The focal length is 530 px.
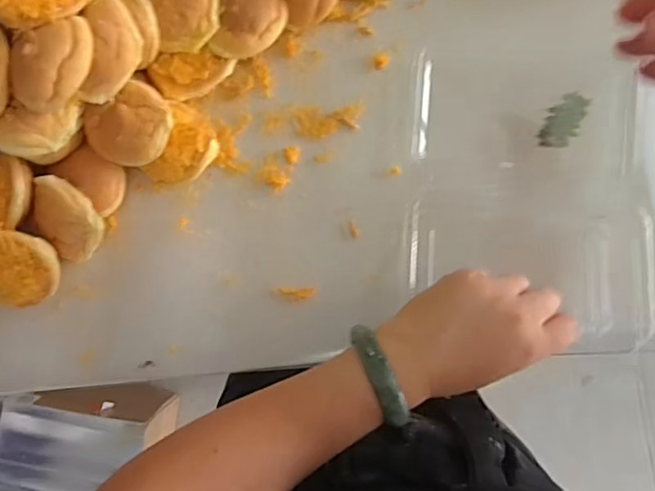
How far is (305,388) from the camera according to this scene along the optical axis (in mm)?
343

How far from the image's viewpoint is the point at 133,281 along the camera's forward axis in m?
0.47

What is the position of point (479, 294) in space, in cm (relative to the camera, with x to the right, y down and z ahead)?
(10.0, 3.2, 37.8)

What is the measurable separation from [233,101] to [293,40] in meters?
0.08

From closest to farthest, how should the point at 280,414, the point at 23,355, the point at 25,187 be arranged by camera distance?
1. the point at 280,414
2. the point at 25,187
3. the point at 23,355

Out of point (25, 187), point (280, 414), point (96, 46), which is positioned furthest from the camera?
point (25, 187)

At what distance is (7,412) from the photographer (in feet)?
4.76

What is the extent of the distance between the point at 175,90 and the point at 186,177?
79 millimetres

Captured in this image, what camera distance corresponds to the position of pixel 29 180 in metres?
0.44

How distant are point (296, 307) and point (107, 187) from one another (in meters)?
0.20

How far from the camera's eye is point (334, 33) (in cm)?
47.1

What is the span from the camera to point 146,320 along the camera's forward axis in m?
0.47

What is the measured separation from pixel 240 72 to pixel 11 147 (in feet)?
0.68

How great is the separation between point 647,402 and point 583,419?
171mm

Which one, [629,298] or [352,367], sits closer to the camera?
[352,367]

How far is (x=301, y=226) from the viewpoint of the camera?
0.47 metres

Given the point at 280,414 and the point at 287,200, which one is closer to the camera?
the point at 280,414

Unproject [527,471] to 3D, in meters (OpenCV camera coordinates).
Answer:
(0.140, 0.162, 0.413)

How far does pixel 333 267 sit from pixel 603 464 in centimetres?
121.3

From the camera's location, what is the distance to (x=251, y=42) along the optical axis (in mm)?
442

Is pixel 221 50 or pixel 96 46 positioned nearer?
pixel 96 46

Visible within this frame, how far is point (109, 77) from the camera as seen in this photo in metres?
0.41

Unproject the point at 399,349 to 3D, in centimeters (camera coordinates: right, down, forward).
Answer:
(4.6, 6.9, 37.1)
